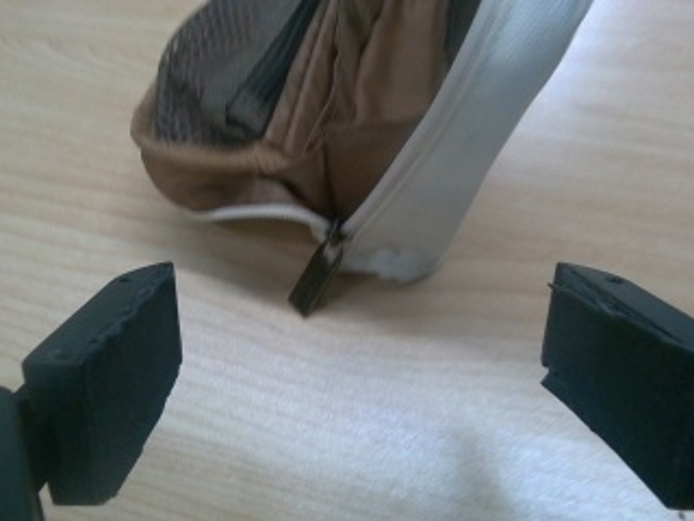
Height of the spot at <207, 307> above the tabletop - 0 centimeters
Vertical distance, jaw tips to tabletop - 4 centimeters
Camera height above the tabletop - 14 centimeters
